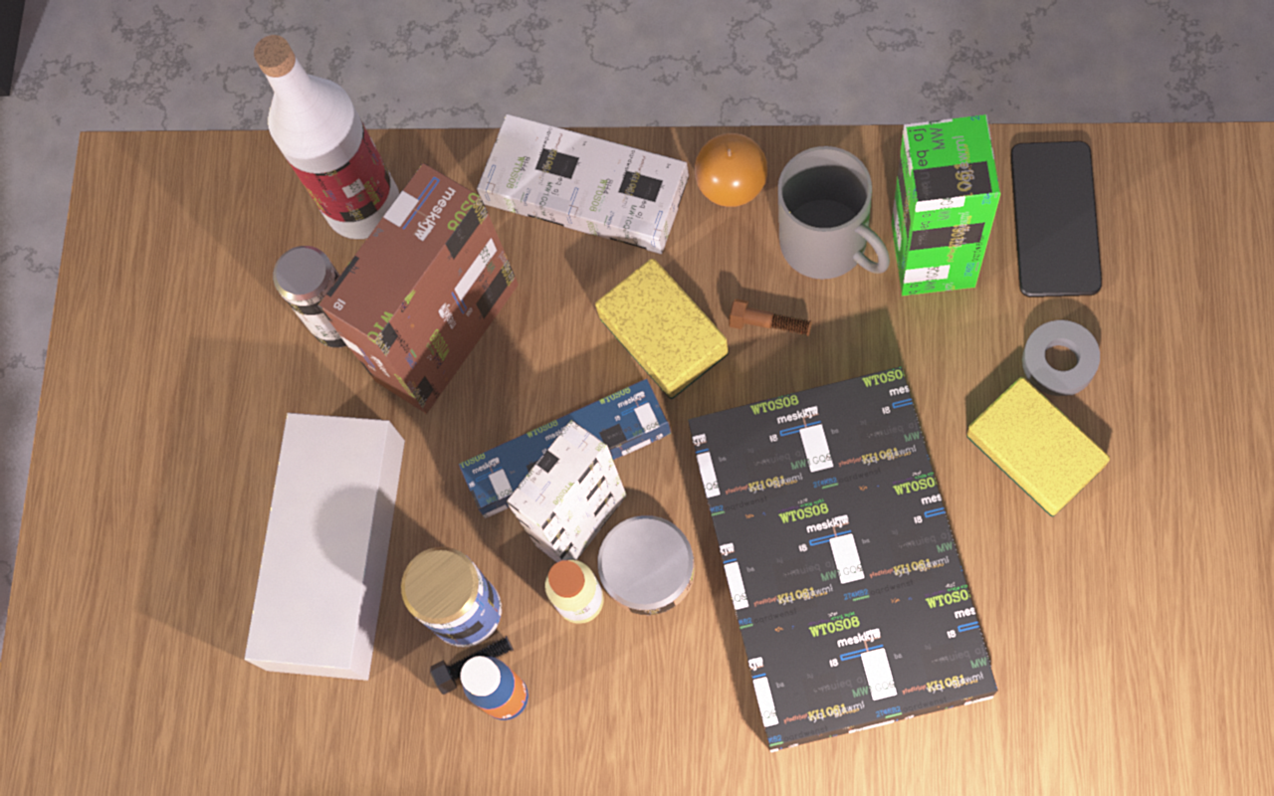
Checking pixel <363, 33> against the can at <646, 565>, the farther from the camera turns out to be pixel <363, 33>.
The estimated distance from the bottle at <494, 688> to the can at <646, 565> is 0.2 m.
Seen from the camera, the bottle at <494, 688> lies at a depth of 1.4 m.
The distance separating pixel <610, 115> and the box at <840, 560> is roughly 1.4 m.
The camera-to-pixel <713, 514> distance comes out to 1.5 m.
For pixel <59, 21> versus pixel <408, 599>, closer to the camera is pixel <408, 599>.
